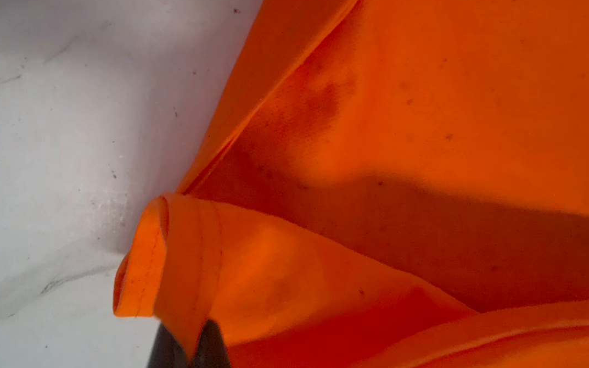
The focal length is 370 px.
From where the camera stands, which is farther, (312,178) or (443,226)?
(443,226)

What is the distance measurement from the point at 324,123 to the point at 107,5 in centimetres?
9.4

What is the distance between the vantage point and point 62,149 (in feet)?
0.46

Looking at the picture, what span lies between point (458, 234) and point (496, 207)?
0.02 m

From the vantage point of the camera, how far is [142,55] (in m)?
0.13

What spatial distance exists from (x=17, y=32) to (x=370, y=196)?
159mm

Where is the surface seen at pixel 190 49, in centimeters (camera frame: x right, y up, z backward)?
(-4.1, 5.0, -13.8)

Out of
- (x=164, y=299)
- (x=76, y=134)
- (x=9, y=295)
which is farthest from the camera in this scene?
(x=9, y=295)

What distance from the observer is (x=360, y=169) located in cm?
16.9

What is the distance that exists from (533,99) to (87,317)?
220 mm

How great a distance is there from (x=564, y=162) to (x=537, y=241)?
0.116 ft

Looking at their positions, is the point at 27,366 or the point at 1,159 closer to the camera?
the point at 1,159

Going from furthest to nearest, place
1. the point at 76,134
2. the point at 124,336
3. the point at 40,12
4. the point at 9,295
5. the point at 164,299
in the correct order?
the point at 124,336
the point at 9,295
the point at 76,134
the point at 40,12
the point at 164,299

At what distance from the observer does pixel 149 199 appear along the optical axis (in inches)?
6.29

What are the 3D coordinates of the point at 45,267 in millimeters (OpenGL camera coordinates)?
(-118, -39, -160)

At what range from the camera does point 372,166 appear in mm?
170

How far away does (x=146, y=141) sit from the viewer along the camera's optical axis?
0.15 meters

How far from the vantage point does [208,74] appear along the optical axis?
0.14m

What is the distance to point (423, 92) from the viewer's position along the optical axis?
0.16m

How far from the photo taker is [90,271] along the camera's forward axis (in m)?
0.17

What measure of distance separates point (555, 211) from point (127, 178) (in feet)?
0.62

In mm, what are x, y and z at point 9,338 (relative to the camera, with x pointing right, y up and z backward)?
(-146, -77, -171)

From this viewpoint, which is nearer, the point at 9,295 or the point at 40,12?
the point at 40,12
